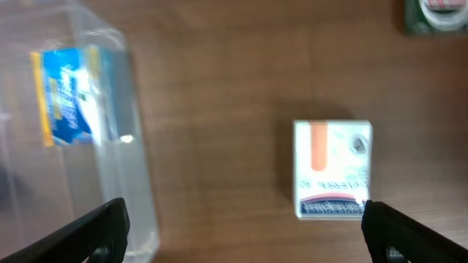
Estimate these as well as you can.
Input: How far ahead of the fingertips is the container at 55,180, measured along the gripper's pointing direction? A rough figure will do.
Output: 20 cm.
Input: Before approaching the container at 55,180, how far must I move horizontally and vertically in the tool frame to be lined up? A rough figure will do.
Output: Left: 26 cm and down: 15 cm.
